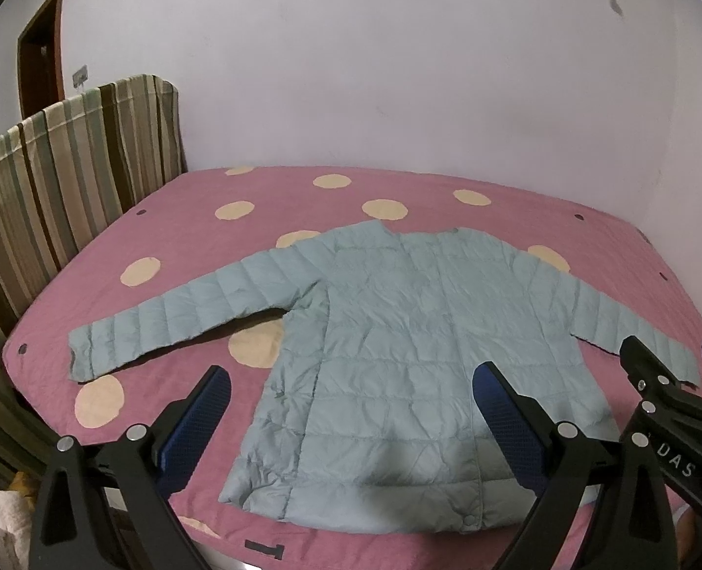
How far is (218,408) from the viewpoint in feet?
0.311

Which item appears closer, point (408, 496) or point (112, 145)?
point (408, 496)

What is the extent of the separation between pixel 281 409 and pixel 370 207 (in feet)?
1.683

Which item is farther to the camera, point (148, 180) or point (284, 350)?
point (148, 180)

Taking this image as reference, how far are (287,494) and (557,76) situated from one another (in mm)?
1081

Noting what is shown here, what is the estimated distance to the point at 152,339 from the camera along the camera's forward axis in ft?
1.184

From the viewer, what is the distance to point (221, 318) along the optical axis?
0.398 metres

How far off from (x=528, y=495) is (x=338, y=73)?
3.268ft

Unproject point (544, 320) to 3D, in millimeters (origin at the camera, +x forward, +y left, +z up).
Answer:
(395, -297, -54)

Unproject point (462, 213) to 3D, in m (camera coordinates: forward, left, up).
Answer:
(0.673, -0.265, 0.172)

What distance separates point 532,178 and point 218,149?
1.081 metres

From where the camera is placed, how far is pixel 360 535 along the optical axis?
207 mm

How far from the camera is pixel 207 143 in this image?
93.6cm

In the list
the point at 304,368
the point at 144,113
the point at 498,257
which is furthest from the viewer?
the point at 144,113

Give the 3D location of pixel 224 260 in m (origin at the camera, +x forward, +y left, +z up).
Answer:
(0.539, 0.240, 0.047)

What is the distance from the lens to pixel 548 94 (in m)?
0.604

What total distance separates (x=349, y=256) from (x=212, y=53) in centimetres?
88.0

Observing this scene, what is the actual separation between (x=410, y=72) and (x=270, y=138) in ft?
1.614

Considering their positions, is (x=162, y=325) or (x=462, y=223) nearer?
(x=162, y=325)

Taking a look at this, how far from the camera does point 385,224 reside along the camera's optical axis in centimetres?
62.9

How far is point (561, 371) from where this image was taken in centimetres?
32.0

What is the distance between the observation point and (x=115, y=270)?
51.9 cm

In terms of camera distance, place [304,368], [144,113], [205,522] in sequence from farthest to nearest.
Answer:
1. [144,113]
2. [304,368]
3. [205,522]
